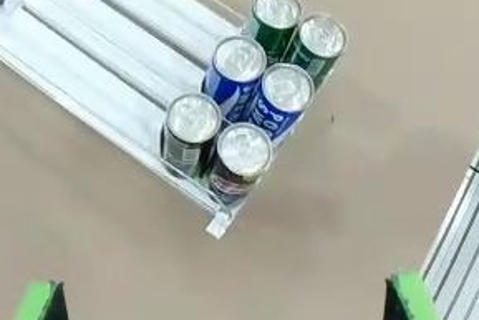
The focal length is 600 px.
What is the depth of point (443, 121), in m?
0.750
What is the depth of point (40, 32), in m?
0.697
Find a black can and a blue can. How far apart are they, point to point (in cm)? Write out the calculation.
Black can: pixel (194, 115), depth: about 55.9 cm
Blue can: pixel (237, 63), depth: about 56.9 cm
Offset in the image plane: about 6.3 cm
Depth offset = 56.9 - 55.9 = 1.0 cm
Distance = sqrt(offset in the image plane^2 + depth offset^2) = sqrt(6.3^2 + 1.0^2) = 6.4 cm
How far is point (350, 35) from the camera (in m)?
0.779
